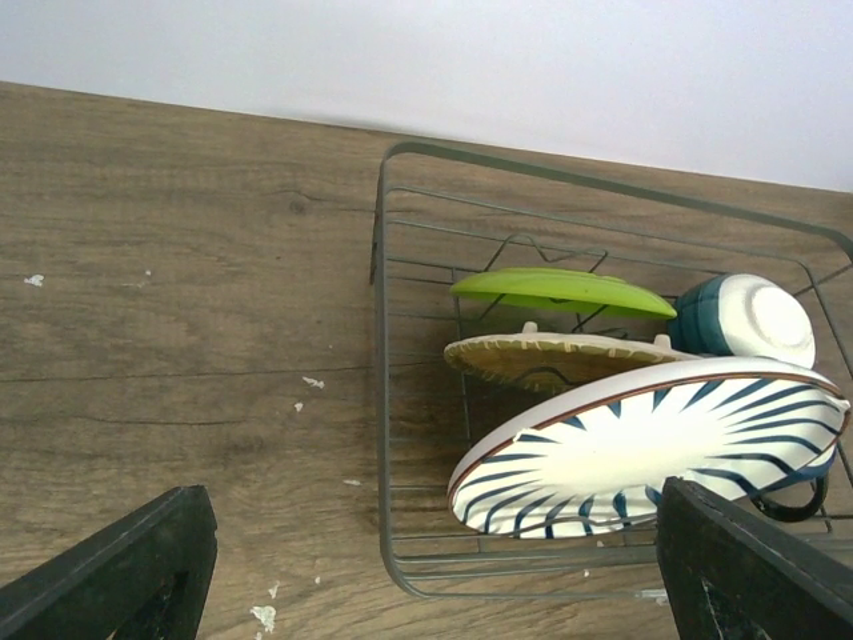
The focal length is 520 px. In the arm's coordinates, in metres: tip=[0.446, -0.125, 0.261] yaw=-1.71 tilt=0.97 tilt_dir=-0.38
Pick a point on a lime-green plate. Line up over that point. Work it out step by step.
Lime-green plate: pixel (579, 292)
Spot straight below the gripper: (300, 577)
Gap right in the image ≈ 0.121 m
Gap up in the image ≈ 0.135 m
Image right, in the arm's axes = (cos(yaw), sin(yaw)) = (cos(-1.71), sin(-1.71)) = (-0.139, -0.990)
Image up, in the arm's axes = (-sin(yaw), cos(yaw)) = (0.990, -0.139)
Move = gap right * image right + gap up * image up = 0.121 * (-0.139, -0.990) + 0.135 * (0.990, -0.139) = (0.117, -0.139) m
Target = tip + move = (0.446, -0.125) + (0.117, -0.139) = (0.563, -0.264) m
Length of the move = sqrt(0.117^2 + (-0.139)^2) = 0.182 m
Already lined up (within 0.02 m)? 0.182 >= 0.02, so no
